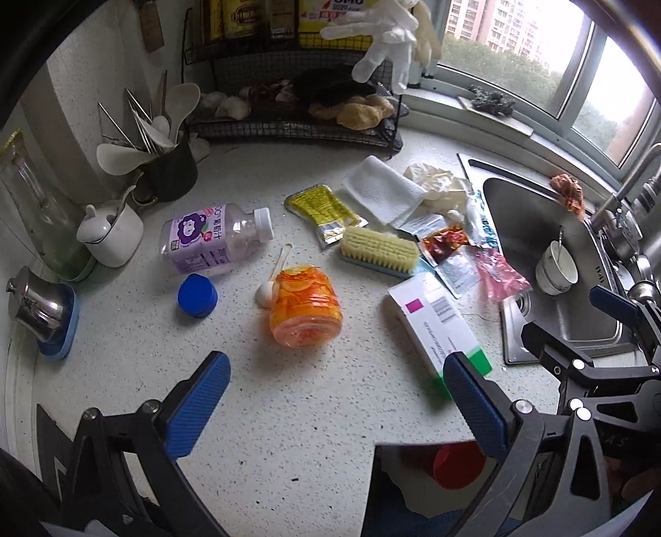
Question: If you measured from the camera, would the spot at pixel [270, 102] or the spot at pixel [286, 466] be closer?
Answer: The spot at pixel [286, 466].

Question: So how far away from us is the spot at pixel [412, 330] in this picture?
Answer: 9.3 inches.

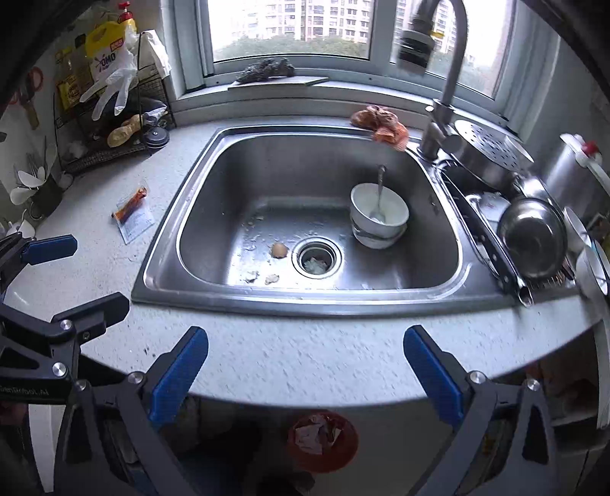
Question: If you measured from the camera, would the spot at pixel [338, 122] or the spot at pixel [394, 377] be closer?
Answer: The spot at pixel [394, 377].

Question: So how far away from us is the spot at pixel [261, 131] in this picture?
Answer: 16.9 inches.

